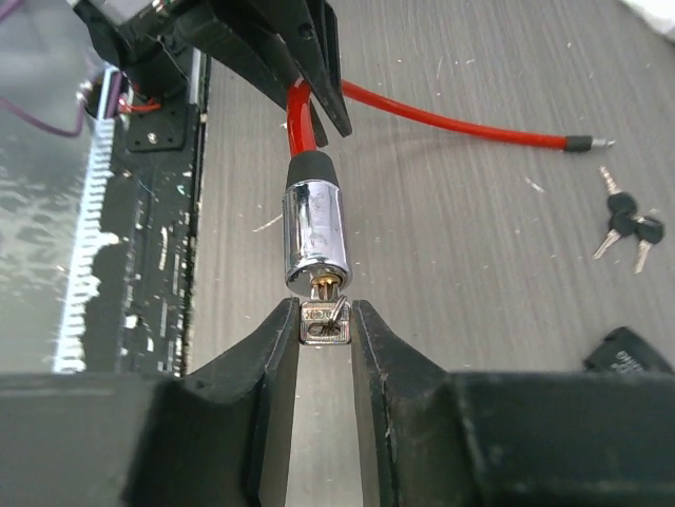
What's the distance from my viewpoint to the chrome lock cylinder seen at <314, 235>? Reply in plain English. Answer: Judging by eye, the chrome lock cylinder seen at <314, 235> is 15.1 cm from the camera.
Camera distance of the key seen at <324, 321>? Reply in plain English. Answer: Judging by eye, the key seen at <324, 321> is 14.3 cm from the camera.
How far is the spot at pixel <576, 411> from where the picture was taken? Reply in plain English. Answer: The spot at pixel <576, 411> is at a depth of 3.3 cm.
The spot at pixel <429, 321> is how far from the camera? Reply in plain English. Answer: From the lens, the spot at pixel <429, 321> is about 40.8 cm away.
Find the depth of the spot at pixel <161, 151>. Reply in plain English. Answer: Along the camera's viewing axis, the spot at pixel <161, 151> is 49.5 cm out.
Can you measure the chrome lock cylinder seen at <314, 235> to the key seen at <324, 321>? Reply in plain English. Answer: A straight line from the chrome lock cylinder seen at <314, 235> to the key seen at <324, 321> would be 3.1 cm long.
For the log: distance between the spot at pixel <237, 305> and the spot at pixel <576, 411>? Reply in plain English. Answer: The direct distance between the spot at pixel <237, 305> and the spot at pixel <576, 411> works out to 41.1 cm.
